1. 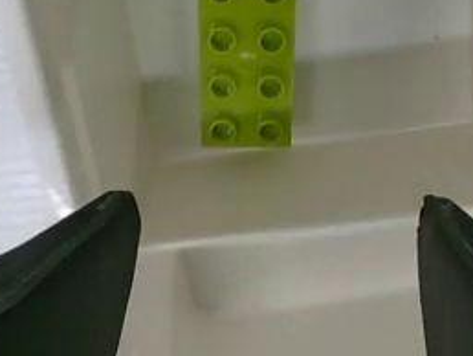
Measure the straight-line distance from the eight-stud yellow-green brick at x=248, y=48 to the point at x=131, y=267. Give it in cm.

About 10.9 cm.

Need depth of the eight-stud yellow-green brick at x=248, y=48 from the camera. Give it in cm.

The camera is 23.6 cm from the eight-stud yellow-green brick at x=248, y=48.

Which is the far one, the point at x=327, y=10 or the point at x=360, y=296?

It would be the point at x=360, y=296.

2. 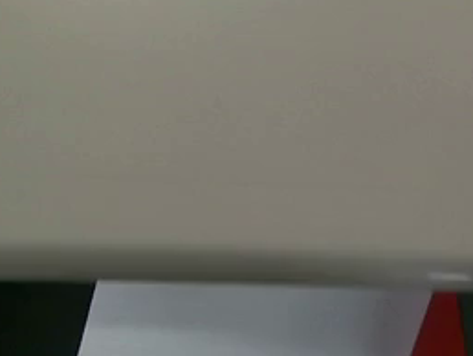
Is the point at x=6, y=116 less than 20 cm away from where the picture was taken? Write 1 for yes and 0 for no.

1

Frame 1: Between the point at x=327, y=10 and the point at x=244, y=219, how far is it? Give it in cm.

approx 8.3 cm

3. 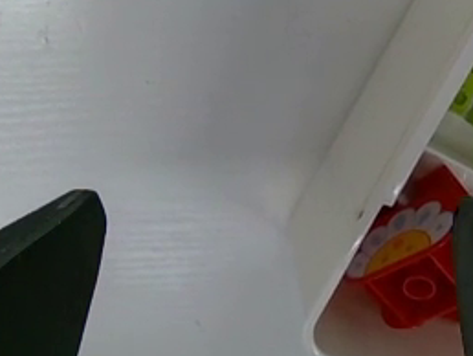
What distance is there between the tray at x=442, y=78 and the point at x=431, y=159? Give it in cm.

6.1 cm

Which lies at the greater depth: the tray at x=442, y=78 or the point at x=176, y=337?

Farther: the point at x=176, y=337

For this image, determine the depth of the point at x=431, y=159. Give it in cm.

The depth is 31.0 cm.

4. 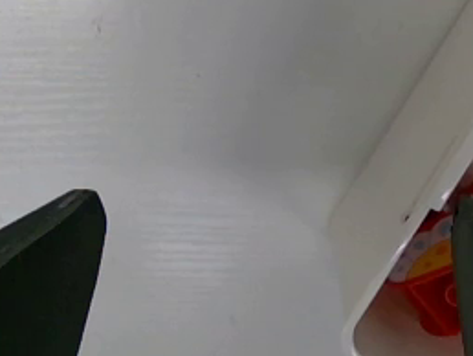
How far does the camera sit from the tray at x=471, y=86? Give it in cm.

Approximately 27.4 cm.

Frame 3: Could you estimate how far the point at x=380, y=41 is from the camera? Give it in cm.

Approximately 33.8 cm.

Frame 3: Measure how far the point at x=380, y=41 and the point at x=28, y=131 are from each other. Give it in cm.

Approximately 16.9 cm.

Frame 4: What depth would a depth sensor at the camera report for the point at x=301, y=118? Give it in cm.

34.1 cm.

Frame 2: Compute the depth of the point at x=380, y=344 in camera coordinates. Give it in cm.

It's roughly 20.2 cm from the lens.

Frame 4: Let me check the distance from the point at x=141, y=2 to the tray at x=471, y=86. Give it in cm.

Looks like 14.7 cm.

